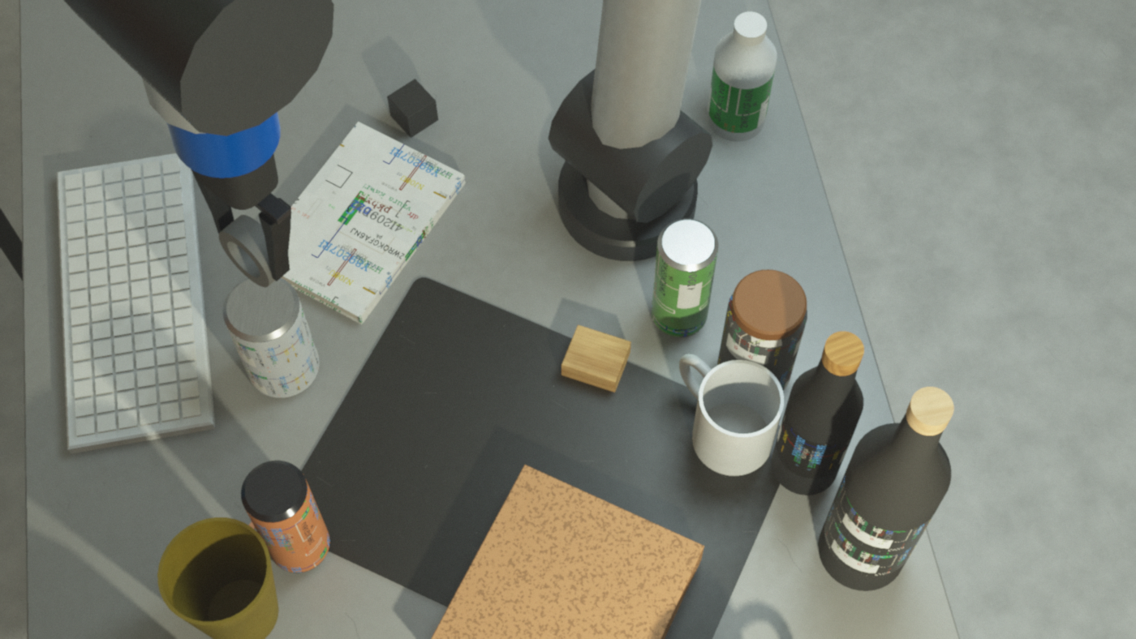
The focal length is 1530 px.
Question: Say which is more distant from the camera: the can at (x=286, y=516) or the bottle at (x=742, y=79).
Answer: The more distant is the bottle.

Question: Say which is more distant from the camera: the point at (x=1055, y=494) or the point at (x=378, y=176).
Answer: The more distant is the point at (x=1055, y=494).

Question: Say which is more distant from the camera: the point at (x=632, y=91) or the point at (x=887, y=348).
Answer: The more distant is the point at (x=887, y=348).

Question: Is the cup at (x=220, y=580) less than 60 cm from the camera? Answer yes or no.
Answer: No

Question: Report the depth value at the point at (x=656, y=113). Round it.
Answer: About 132 cm from the camera.

